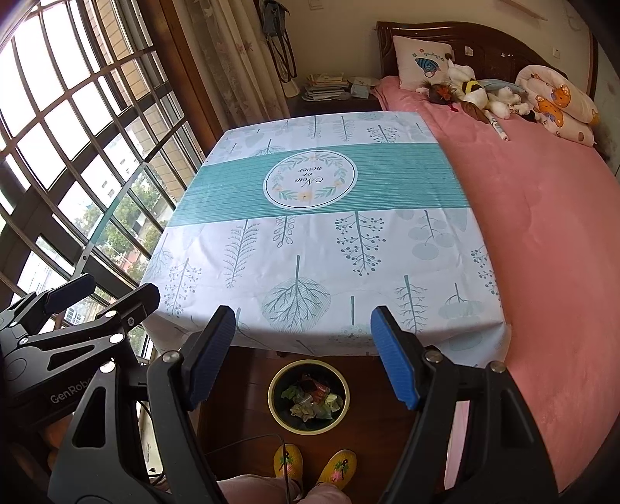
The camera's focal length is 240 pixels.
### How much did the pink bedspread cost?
The photo doesn't show what the bedspread cost, so I can't tell.

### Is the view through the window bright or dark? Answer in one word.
Bright

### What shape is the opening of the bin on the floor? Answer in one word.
Round

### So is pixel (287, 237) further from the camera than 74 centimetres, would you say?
No.

